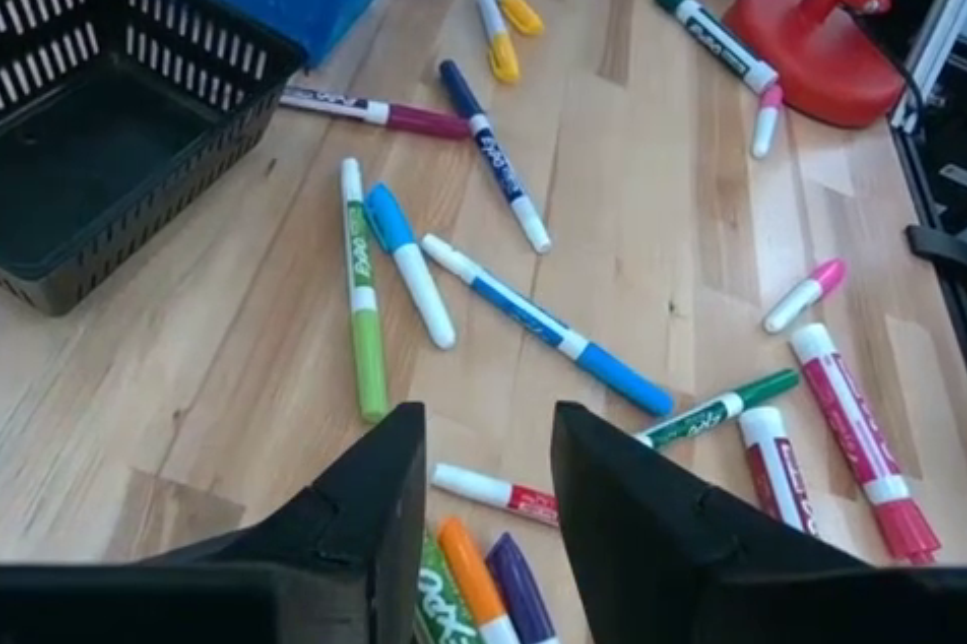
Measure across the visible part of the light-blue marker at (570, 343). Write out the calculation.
True size ≈ 13.7 cm
Edges: (421, 242), (670, 410)
Apparent size = √((670 − 421)² + (410 − 242)²) = 300 px
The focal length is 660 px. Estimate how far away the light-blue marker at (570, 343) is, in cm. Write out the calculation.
Depth = focal length × true size ÷ apparent size = 660 × 13.7 ÷ 300 = 30.1 cm
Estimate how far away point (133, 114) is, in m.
0.31
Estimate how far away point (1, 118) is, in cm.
27.9
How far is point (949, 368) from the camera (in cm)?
38.2
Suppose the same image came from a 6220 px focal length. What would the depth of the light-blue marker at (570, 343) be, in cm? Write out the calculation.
Depth = focal length × true size ÷ apparent size = 6220 × 13.7 ÷ 300 = 284.0 cm
